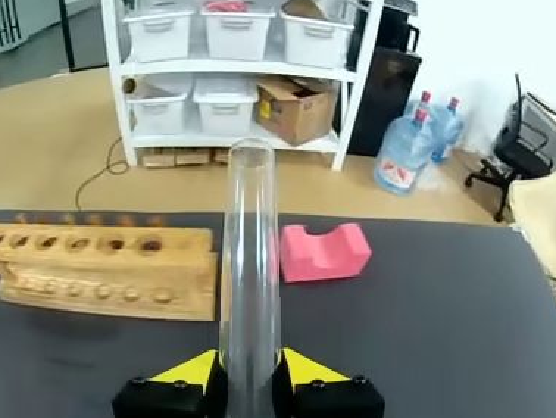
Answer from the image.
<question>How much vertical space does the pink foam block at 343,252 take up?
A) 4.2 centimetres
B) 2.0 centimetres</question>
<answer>A</answer>
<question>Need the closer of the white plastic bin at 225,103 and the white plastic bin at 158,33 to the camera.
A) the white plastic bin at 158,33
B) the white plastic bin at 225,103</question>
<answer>A</answer>
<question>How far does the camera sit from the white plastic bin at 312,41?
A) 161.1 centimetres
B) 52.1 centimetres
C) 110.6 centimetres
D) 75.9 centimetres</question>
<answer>C</answer>
